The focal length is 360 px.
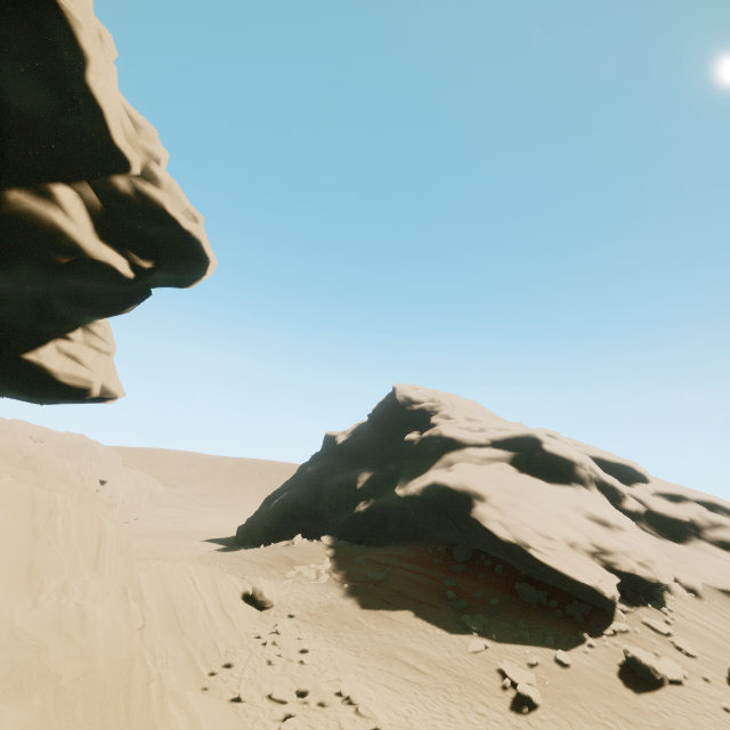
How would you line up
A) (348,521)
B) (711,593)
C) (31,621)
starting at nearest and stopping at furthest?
(31,621), (711,593), (348,521)

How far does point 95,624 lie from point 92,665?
1534 mm

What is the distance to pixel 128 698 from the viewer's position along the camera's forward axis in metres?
9.05

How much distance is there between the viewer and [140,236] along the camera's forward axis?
8.62 meters

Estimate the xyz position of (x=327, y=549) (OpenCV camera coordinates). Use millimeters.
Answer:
(-2974, 14778, 29281)

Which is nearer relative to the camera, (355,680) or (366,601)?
(355,680)

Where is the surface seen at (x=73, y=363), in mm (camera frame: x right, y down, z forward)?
(-7554, -44, 9461)

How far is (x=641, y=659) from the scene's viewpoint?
48.6 feet

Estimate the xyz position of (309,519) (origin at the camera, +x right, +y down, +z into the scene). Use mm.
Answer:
(-5740, 16038, 37875)

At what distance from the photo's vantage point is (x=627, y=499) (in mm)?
30141

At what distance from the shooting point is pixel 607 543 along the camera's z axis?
21656mm

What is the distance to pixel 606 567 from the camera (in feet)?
67.5

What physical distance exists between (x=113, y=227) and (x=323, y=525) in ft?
112

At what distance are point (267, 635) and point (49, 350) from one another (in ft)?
53.0

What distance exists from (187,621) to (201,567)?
5508 millimetres

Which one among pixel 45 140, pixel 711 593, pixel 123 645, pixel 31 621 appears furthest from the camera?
pixel 711 593

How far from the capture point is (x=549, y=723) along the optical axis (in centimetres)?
1249

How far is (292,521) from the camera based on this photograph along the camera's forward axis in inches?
1516

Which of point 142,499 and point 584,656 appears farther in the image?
point 142,499

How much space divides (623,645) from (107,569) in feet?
74.8

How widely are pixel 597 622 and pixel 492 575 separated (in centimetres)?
560

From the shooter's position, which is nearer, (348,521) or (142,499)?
(348,521)

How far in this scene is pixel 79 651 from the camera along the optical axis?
8.67 metres
